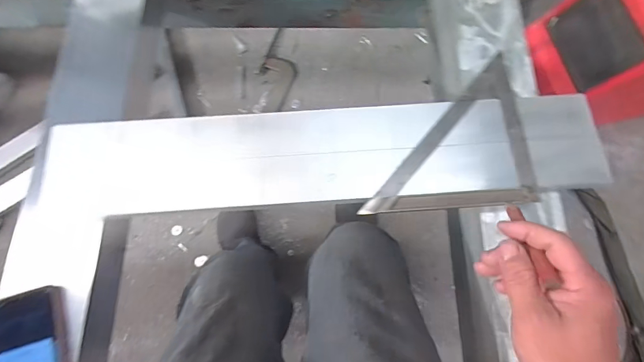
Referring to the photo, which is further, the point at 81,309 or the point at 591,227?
the point at 591,227

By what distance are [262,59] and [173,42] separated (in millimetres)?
281

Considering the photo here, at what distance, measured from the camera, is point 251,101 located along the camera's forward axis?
118.0 cm

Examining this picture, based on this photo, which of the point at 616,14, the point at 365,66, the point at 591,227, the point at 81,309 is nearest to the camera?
the point at 81,309

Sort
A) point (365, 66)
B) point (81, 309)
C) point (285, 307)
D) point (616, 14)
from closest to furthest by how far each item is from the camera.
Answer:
point (81, 309), point (285, 307), point (616, 14), point (365, 66)

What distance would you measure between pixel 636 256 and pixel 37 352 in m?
1.266

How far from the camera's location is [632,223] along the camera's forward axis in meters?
1.033

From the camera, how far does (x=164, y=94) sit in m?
1.169

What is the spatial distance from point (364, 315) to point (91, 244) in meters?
0.333

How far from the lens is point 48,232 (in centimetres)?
45.4

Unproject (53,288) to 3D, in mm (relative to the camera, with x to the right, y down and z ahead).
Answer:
(-302, 121, 432)

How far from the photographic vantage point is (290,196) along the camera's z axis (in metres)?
0.481

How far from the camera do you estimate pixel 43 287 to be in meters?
0.427

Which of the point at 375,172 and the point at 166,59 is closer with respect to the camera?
the point at 375,172

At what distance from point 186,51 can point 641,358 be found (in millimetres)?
1474

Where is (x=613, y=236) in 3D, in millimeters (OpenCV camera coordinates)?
(769, 147, 1014)

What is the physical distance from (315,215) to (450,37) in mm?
607

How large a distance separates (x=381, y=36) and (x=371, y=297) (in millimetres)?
1016

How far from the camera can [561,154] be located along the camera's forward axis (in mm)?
471

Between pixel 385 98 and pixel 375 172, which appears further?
pixel 385 98

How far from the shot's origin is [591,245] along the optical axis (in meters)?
1.018

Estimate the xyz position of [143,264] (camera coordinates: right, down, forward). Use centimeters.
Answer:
(-46.1, 21.7, 99.4)

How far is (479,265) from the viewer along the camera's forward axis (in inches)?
13.97
